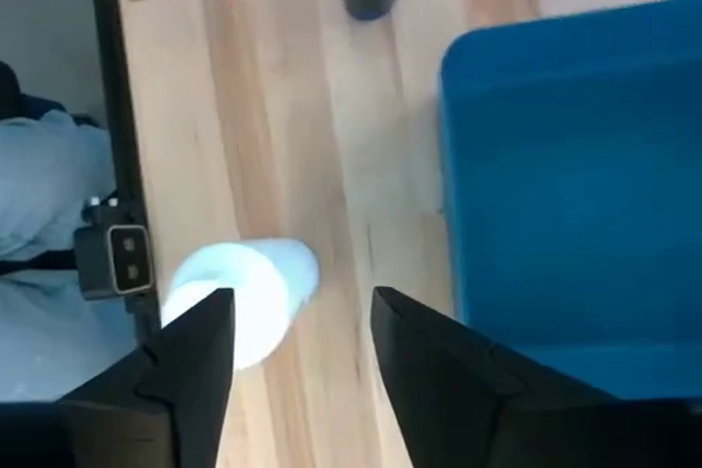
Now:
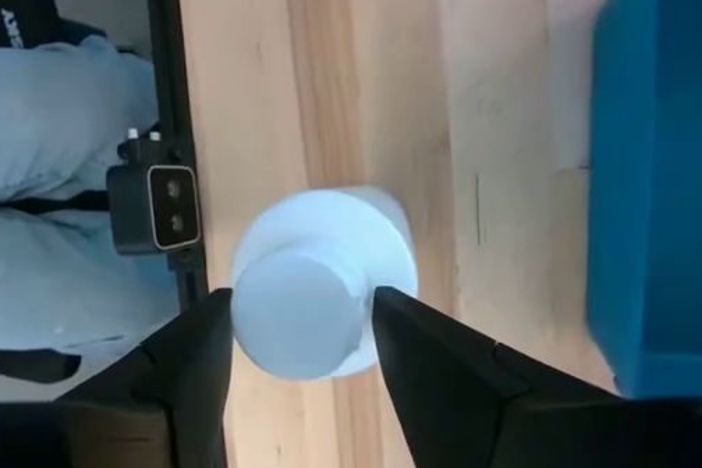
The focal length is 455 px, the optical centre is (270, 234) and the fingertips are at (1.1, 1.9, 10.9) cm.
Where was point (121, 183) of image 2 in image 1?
[86, 241]
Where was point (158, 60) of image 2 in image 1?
[113, 132]
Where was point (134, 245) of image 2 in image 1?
[97, 291]
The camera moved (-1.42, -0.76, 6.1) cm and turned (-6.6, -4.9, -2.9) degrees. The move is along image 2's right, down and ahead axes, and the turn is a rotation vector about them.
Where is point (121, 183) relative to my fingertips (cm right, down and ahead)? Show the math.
Same point in image 1: (86, 241)
Lens distortion: small
Corrected for the turn = (86, 241) rotated by (6.6, 4.9, 2.9) degrees = (130, 181)
Shift in x = 130 − 121 = 9 px, too small to triangulate
Depth ≈ 21.8 cm
Right of the camera = (x − centre x) × depth ÷ focal length = (121 − 270) × 21.8 ÷ 455 = -7.1 cm
Down from the camera = (y − centre y) × depth ÷ focal length = (183 − 234) × 21.8 ÷ 455 = -2.4 cm
Offset = (right, down, depth) − fingertips = (-7.1, -2.4, 21.8) − (1.1, 1.9, 10.9) = (-8.2, -4.3, 10.9) cm
Between the fingers? no
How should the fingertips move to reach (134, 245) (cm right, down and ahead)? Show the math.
Same point in image 1: (97, 291)
Lens distortion: small
Corrected for the turn = (97, 291) rotated by (6.6, 4.9, 2.9) degrees = (140, 230)
Shift in y = 230 − 245 = -15 px
Pixels from centre = 230 − 234 = -4 px
Depth = (focal length × move down − pixels from centre × move ahead) ÷ shift = (455 × (-0.76) − (-4) × 6.1) ÷ (-15) = (-345.8 − (-24.4)) ÷ (-15) = -321.4 ÷ (-15) = 21.4 cm
Right of the camera = (x − centre x) × depth ÷ focal length = (134 − 270) × 21.4 ÷ 455 = -6.4 cm
Down from the camera = (y − centre y) × depth ÷ focal length = (245 − 234) × 21.4 ÷ 455 = 0.5 cm
Offset = (right, down, depth) − fingertips = (-6.4, 0.5, 21.4) − (1.1, 1.9, 10.9) = (-7.5, -1.4, 10.5) cm
Between the fingers? no
